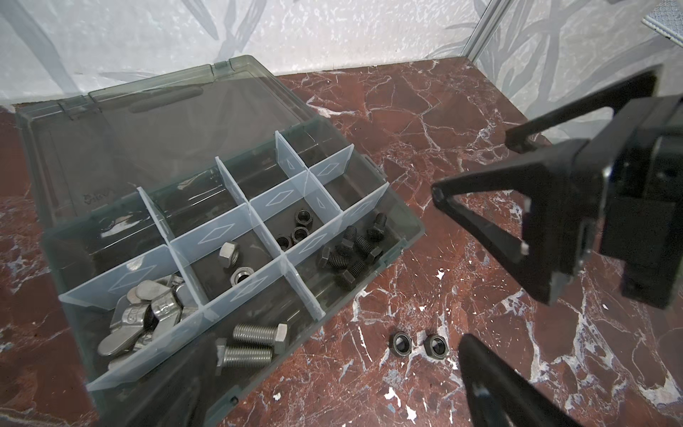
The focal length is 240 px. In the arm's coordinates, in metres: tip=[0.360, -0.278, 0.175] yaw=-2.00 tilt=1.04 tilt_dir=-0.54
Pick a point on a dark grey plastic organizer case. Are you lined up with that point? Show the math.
Dark grey plastic organizer case: pixel (212, 129)
Spot straight below the gripper: (306, 366)
Error right in the image ≈ -0.150 m
Error up in the image ≈ 0.268 m
Image right, in the arm's axes = (cos(yaw), sin(yaw)) = (cos(-2.00), sin(-2.00)) = (-0.416, -0.909)
Image up, in the arm's axes = (-sin(yaw), cos(yaw)) = (0.909, -0.416)
Move = error right × image right + error up × image up = -0.150 × (-0.416, -0.909) + 0.268 × (0.909, -0.416) = (0.306, 0.025) m
Goal = tip + move = (0.360, -0.278) + (0.306, 0.025) = (0.666, -0.253) m
Length of the move = √(0.306² + 0.025²) = 0.307 m
Lined up (within 0.02 m)? 0.307 ≥ 0.02, so no
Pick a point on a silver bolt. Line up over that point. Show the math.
Silver bolt: pixel (264, 335)
Spot straight below the gripper: (306, 366)
Error right in the image ≈ -0.041 m
Error up in the image ≈ 0.022 m
Image right, in the arm's axes = (cos(yaw), sin(yaw)) = (cos(-2.00), sin(-2.00)) = (-0.416, -0.909)
Image up, in the arm's axes = (-sin(yaw), cos(yaw)) = (0.909, -0.416)
Move = error right × image right + error up × image up = -0.041 × (-0.416, -0.909) + 0.022 × (0.909, -0.416) = (0.037, 0.028) m
Goal = tip + move = (0.360, -0.278) + (0.037, 0.028) = (0.397, -0.250) m
Length of the move = √(0.037² + 0.028²) = 0.046 m
Lined up already (within 0.02 m)? 0.046 ≥ 0.02, so no
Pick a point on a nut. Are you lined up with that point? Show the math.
Nut: pixel (228, 254)
Spot straight below the gripper: (306, 366)
Error right in the image ≈ -0.085 m
Error up in the image ≈ 0.089 m
Image right, in the arm's axes = (cos(yaw), sin(yaw)) = (cos(-2.00), sin(-2.00)) = (-0.416, -0.909)
Image up, in the arm's axes = (-sin(yaw), cos(yaw)) = (0.909, -0.416)
Move = error right × image right + error up × image up = -0.085 × (-0.416, -0.909) + 0.089 × (0.909, -0.416) = (0.116, 0.040) m
Goal = tip + move = (0.360, -0.278) + (0.116, 0.040) = (0.476, -0.238) m
Length of the move = √(0.116² + 0.040²) = 0.123 m
Lined up (within 0.02 m)? 0.123 ≥ 0.02, so no
